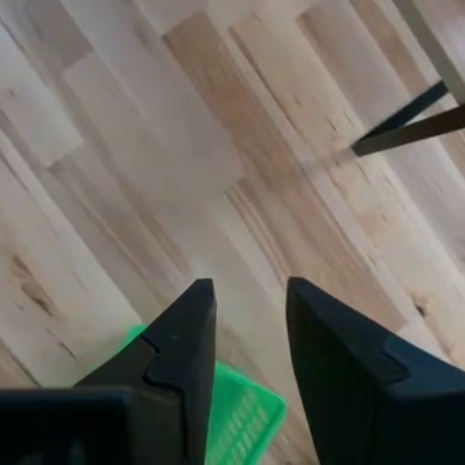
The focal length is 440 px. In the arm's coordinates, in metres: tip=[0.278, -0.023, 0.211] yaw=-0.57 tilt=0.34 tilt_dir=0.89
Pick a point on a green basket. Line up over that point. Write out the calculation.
Green basket: at (248, 409)
Going straight down, the gripper lands at: (215, 239)
Gap right in the picture ≈ 0.025 m
Gap up in the picture ≈ -0.126 m
Picture right, in the arm's axes = (cos(yaw), sin(yaw)) = (cos(-0.57), sin(-0.57)) = (0.842, -0.540)
Picture up, in the arm's axes = (-sin(yaw), cos(yaw)) = (0.540, 0.842)
Move = gap right × picture right + gap up × picture up = 0.025 × (0.842, -0.540) + (-0.126) × (0.540, 0.842) = (-0.047, -0.120) m
Goal = tip + move = (0.278, -0.023) + (-0.047, -0.120) = (0.231, -0.143) m
Length of the move = √((-0.047)² + (-0.120)²) = 0.129 m
Lined up already (within 0.02 m)? 0.129 ≥ 0.02, so no
